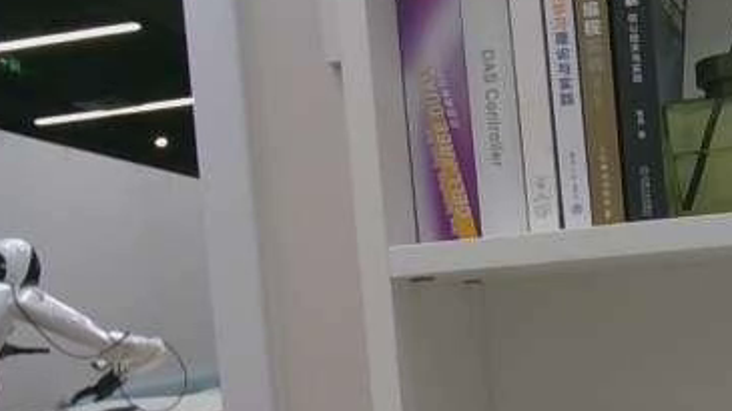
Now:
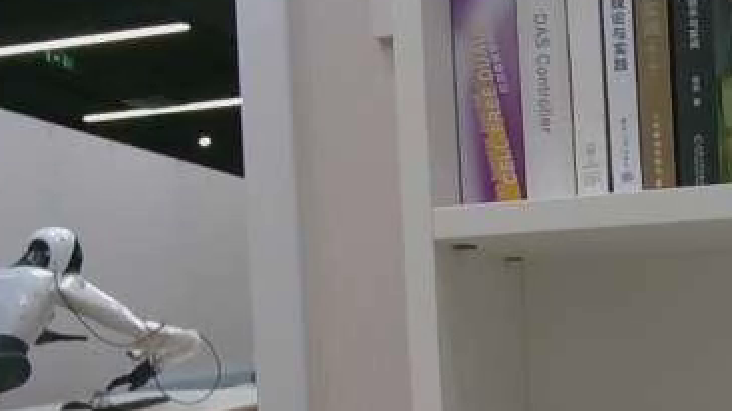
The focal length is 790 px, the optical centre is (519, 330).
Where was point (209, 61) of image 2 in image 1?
[162, 60]
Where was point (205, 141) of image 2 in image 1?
[162, 141]
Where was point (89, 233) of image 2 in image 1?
[44, 241]
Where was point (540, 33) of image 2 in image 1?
[488, 68]
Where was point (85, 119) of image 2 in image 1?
[36, 122]
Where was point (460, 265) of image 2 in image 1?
[418, 295]
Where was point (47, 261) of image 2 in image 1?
[3, 274]
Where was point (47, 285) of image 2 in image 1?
[4, 299]
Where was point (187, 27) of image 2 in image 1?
[138, 26]
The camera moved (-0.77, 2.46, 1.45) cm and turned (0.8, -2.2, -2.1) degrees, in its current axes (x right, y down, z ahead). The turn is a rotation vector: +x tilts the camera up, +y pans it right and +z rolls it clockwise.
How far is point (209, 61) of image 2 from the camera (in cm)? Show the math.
In image 1: (162, 60)
Lens distortion: small
With the camera's turn undone = (162, 60) rotated by (-0.8, 2.2, 2.1) degrees = (209, 64)
Parallax in y = 64 - 61 = 3 px, too small to triangulate
Depth by eye ~ 637.4 cm
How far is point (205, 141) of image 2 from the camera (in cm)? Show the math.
In image 1: (162, 141)
Lens distortion: small
With the camera's turn undone = (162, 141) rotated by (-0.8, 2.2, 2.1) degrees = (206, 143)
Parallax in y = 143 - 141 = 2 px, too small to triangulate
Depth by eye ~ 640.0 cm
